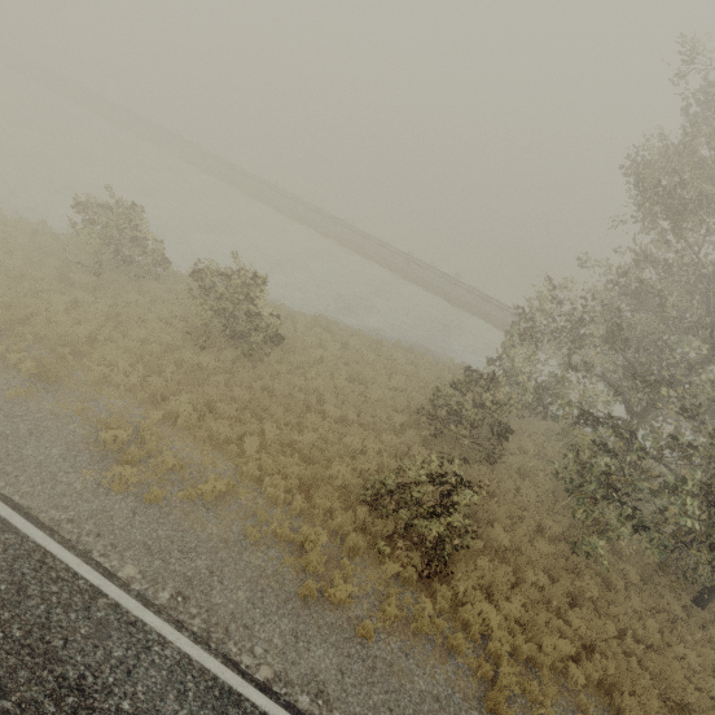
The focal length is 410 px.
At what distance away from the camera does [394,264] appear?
32936 millimetres

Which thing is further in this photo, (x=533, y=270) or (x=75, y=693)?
(x=533, y=270)

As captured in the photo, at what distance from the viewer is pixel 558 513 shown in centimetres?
1412

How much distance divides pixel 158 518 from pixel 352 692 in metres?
4.88

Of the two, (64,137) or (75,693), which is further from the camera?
(64,137)

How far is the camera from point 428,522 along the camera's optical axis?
943cm

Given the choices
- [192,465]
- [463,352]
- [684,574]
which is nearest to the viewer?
[192,465]

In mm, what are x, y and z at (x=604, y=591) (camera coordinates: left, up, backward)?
(-6828, -6413, -11633)

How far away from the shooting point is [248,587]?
8.36m

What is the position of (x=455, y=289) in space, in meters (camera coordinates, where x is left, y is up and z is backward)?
(-7.91, 5.57, -32.90)

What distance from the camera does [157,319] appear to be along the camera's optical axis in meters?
14.7

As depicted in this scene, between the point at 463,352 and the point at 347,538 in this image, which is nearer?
the point at 347,538

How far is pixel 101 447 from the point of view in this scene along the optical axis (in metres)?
9.63

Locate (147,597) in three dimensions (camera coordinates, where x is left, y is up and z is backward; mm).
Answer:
(3631, -4125, -7555)

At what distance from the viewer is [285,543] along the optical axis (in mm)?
9438

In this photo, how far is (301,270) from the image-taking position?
25.4 m

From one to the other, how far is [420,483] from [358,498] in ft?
7.33

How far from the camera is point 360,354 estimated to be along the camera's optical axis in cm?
1804

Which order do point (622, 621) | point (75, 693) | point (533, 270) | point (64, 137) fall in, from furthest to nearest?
point (533, 270) → point (64, 137) → point (622, 621) → point (75, 693)

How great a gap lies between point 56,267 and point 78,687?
1275cm
